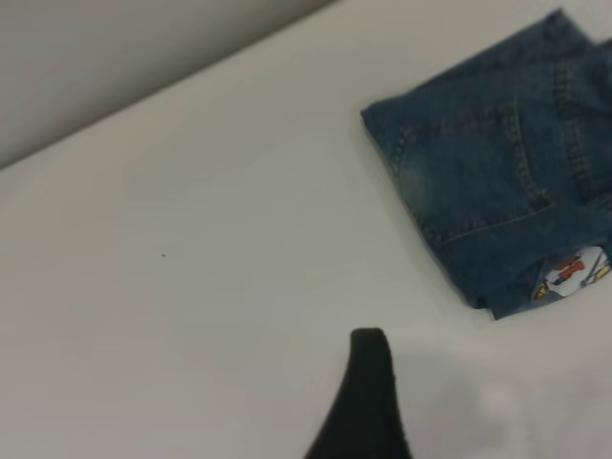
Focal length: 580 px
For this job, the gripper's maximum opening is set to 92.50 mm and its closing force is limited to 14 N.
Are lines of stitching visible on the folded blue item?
Yes, lines of stitching are visible on it.
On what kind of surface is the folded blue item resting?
A plain, pale, flat surface
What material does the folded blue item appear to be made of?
It appears to be made of denim.
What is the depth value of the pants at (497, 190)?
20.9 inches.
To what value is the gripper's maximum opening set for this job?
The gripper's maximum opening is set to 92.50 mm.
